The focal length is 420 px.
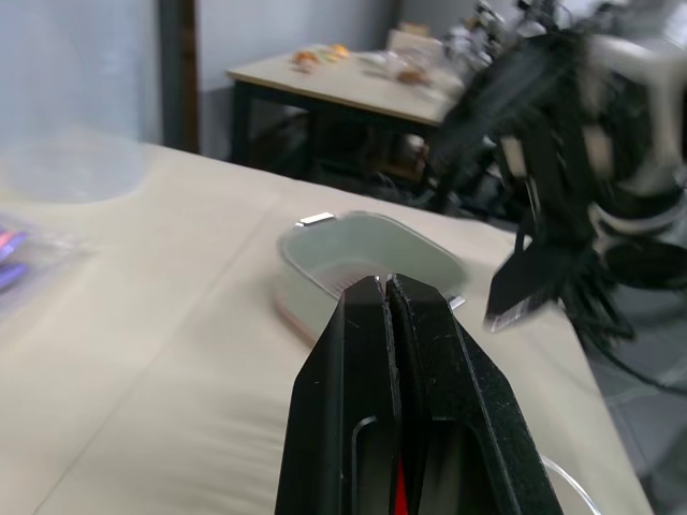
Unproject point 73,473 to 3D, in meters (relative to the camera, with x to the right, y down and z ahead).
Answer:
(-0.161, 0.128, 0.248)

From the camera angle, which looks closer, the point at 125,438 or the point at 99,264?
the point at 125,438

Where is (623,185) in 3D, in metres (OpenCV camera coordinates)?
(0.128, -0.034, 0.194)

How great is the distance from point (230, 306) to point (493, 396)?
14.28 inches

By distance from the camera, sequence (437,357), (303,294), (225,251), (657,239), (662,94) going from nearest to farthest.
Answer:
(437,357)
(662,94)
(657,239)
(303,294)
(225,251)

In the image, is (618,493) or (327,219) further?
(327,219)

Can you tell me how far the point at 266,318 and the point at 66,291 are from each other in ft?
0.588

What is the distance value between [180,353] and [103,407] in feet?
0.220

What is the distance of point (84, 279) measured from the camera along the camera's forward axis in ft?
1.281

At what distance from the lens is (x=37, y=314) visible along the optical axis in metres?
0.345

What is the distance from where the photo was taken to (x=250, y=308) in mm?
401

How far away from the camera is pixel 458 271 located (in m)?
0.397

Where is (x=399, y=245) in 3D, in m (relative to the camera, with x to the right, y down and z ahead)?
(0.060, -0.014, 0.463)

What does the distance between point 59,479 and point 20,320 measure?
0.508ft

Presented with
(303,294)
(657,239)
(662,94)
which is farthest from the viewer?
(303,294)

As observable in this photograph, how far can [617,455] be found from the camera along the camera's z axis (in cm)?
32.8

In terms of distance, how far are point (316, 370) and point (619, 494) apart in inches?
13.43

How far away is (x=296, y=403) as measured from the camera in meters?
0.061

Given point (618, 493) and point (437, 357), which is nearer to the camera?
point (437, 357)

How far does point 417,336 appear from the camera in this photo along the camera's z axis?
0.068m

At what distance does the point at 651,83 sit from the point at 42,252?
47.7 centimetres

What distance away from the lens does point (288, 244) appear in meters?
0.380

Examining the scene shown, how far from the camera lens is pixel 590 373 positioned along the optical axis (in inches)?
15.81
